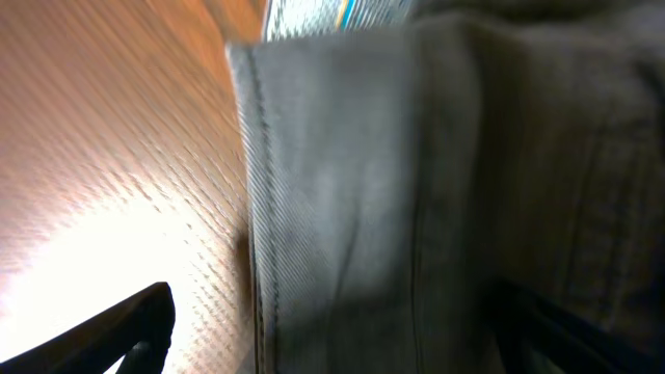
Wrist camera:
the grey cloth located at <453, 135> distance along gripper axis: 1.2 inches
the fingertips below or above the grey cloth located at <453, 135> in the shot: below
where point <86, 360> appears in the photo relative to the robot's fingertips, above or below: below
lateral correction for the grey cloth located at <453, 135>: right
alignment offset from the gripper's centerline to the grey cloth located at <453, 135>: 1.5 inches right, 1.6 inches up
